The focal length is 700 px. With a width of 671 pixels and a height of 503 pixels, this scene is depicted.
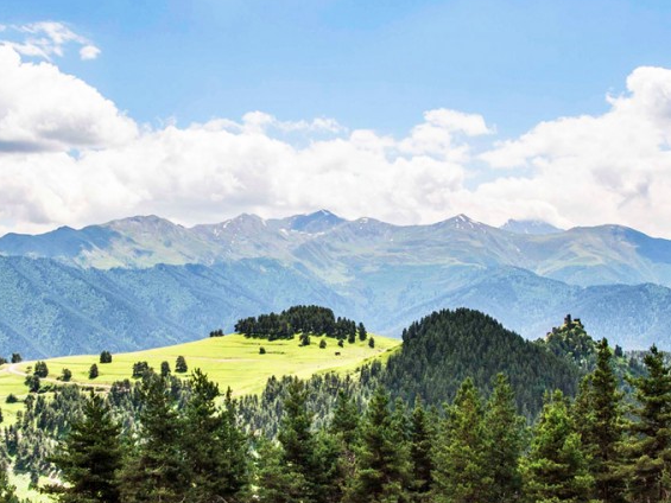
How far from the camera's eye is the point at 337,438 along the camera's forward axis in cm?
4268

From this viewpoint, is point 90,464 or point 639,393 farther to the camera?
point 639,393

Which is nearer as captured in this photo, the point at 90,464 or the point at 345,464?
the point at 90,464

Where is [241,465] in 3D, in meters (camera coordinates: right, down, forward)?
(-4.84, 11.03, 35.05)

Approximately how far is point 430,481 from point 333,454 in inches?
266

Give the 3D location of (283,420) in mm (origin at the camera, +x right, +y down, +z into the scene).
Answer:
(-3285, 10527, 42620)

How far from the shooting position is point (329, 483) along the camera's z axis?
137 ft

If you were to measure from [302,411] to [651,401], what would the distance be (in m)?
19.6

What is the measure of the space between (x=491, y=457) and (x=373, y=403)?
7.53 m

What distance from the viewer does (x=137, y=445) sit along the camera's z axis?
3890 centimetres

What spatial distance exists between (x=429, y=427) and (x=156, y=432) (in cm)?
2026

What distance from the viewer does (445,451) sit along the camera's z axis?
4218 centimetres

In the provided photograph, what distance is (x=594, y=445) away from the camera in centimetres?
3799

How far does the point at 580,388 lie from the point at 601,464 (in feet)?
23.1

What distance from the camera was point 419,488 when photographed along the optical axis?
43.9 metres

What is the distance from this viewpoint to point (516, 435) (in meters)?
43.4

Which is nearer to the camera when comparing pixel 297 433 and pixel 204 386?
pixel 204 386

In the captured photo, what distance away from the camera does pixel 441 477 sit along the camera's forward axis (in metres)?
40.5

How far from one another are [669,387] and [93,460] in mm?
30505

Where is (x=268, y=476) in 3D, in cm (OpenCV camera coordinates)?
(-359, 1205, 3658)

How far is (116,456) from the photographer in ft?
106
